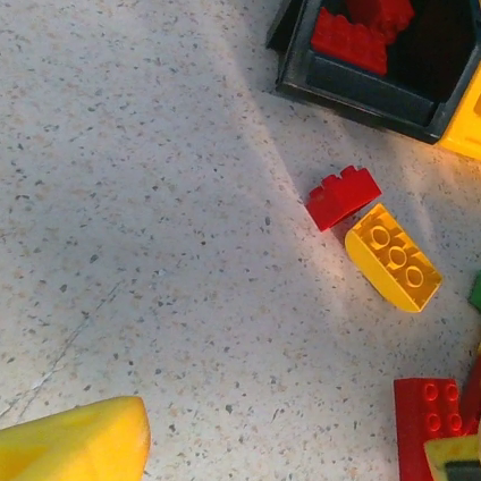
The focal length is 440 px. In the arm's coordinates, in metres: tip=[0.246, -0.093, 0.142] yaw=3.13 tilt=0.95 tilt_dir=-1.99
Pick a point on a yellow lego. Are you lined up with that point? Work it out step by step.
Yellow lego: at (395, 259)
Where the gripper would land if lowered straight down: (175, 425)
Error right in the picture ≈ 0.119 m
Error up in the picture ≈ 0.097 m
Picture right, in the arm's axes = (cos(yaw), sin(yaw)) = (cos(3.13), sin(3.13)) = (-1.000, 0.012)
Picture up, in the arm's axes = (-sin(yaw), cos(yaw)) = (-0.012, -1.000)
Move = error right · picture right + error up · picture up = 0.119 · (-1.000, 0.012) + 0.097 · (-0.012, -1.000) = (-0.120, -0.096) m
Target = tip + move = (0.246, -0.093) + (-0.120, -0.096) = (0.126, -0.189) m
Length of the move = √((-0.120)² + (-0.096)²) = 0.154 m
Lined up (within 0.02 m)? 0.154 ≥ 0.02, so no
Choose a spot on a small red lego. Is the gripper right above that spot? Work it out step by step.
Small red lego: at (343, 197)
Where the gripper would land if lowered straight down: (175, 425)
Error right in the picture ≈ 0.073 m
Error up in the picture ≈ 0.122 m
Picture right, in the arm's axes = (cos(yaw), sin(yaw)) = (cos(3.13), sin(3.13)) = (-1.000, 0.012)
Picture up, in the arm's axes = (-sin(yaw), cos(yaw)) = (-0.012, -1.000)
Move = error right · picture right + error up · picture up = 0.073 · (-1.000, 0.012) + 0.122 · (-0.012, -1.000) = (-0.074, -0.121) m
Target = tip + move = (0.246, -0.093) + (-0.074, -0.121) = (0.172, -0.214) m
Length of the move = √((-0.074)² + (-0.121)²) = 0.142 m
Lined up (within 0.02 m)? 0.142 ≥ 0.02, so no
